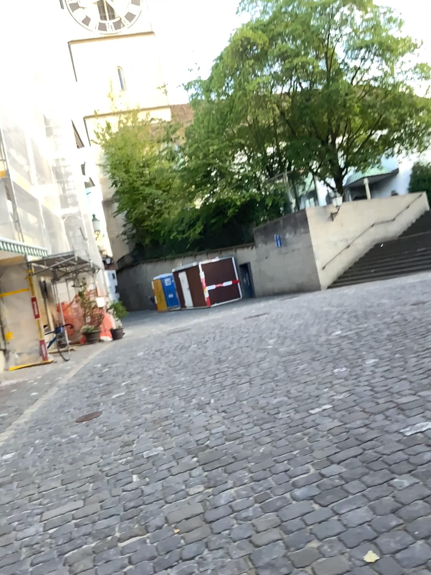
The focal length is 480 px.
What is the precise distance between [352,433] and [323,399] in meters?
0.82

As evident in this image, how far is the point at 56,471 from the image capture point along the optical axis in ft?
12.9

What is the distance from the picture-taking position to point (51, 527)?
2.99m

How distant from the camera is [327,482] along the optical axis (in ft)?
8.71

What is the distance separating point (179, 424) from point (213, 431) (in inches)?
20.3

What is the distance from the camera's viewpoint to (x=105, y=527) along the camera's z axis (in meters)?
2.81

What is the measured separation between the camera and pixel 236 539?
2348 millimetres

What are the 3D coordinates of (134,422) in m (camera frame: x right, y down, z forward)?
(-0.79, 1.40, 4.79)

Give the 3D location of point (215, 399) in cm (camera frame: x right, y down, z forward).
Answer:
(1, 119, 486)

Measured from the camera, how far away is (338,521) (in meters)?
2.27

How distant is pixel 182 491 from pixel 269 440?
31.0 inches

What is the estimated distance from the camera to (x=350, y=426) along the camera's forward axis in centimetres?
334

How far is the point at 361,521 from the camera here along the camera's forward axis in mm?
2227

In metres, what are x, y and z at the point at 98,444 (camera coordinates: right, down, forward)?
(-1.04, 1.48, 4.35)

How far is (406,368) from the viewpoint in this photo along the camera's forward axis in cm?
426
